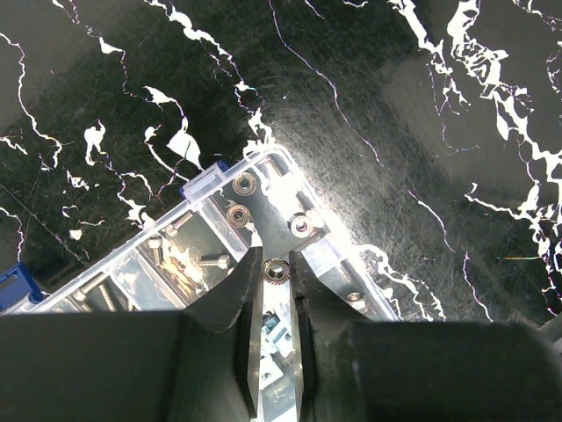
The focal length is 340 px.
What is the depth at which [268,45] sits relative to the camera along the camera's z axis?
0.184m

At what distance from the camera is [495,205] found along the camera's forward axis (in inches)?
8.68

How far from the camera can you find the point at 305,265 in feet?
0.400

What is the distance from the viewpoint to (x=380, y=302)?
225mm

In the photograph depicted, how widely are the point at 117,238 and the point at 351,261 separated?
0.463 ft

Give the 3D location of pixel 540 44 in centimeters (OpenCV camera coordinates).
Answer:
(15.4, -10.1, 20.2)

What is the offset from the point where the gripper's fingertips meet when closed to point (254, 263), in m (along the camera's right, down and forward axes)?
(-0.008, -0.002, -0.028)

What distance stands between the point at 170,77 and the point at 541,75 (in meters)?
0.219

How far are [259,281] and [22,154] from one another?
0.160m

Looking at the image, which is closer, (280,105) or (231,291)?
(231,291)

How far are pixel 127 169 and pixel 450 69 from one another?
0.194 meters

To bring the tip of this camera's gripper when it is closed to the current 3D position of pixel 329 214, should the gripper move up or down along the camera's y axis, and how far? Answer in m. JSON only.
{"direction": "up", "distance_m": 0.019}

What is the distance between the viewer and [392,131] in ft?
0.664

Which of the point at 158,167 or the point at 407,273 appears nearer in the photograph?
the point at 158,167

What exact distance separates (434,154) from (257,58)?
11.9 centimetres

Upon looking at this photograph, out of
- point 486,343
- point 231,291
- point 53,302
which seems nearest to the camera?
point 486,343

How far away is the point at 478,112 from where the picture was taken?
0.206 meters

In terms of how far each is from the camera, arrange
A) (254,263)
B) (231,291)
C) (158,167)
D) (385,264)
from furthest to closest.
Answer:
(385,264), (158,167), (254,263), (231,291)

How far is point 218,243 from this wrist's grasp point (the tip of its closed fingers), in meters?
0.064

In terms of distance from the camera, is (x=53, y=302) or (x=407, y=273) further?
(x=407, y=273)

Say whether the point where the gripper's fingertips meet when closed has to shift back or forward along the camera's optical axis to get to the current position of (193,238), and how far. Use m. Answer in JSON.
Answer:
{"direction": "forward", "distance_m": 0.050}

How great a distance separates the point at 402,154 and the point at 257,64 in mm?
99

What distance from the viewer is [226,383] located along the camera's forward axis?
0.058 m

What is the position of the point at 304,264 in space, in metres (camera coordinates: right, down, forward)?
(0.008, 0.018, 0.123)

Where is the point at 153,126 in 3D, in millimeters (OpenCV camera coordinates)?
(-70, -48, 186)

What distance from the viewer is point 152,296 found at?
0.201m

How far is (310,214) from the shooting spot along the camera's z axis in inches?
8.14
